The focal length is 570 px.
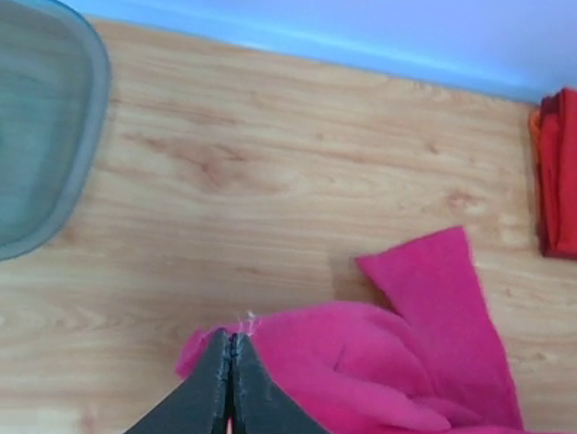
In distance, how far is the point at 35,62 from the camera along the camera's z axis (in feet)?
1.860

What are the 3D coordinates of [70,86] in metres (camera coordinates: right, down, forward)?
(-0.221, -0.132, 0.573)

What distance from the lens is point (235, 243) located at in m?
0.589

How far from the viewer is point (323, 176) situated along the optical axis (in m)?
0.652

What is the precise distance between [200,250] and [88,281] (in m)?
0.115

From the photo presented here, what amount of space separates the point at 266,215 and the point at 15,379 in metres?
0.295

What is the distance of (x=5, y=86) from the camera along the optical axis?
1.796ft

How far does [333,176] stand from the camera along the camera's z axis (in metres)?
0.657

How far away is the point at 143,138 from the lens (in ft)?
1.924

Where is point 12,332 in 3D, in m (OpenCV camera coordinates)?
(-0.248, 0.103, 0.483)

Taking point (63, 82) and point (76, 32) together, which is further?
point (63, 82)

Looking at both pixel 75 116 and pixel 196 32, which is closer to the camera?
pixel 75 116

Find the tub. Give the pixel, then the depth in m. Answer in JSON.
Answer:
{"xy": [51, 164], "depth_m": 0.542}

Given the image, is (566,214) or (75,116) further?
(566,214)

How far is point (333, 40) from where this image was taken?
696 mm

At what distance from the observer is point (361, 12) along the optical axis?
657 millimetres

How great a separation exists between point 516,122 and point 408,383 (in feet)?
1.338

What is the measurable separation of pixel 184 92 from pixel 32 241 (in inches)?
9.00
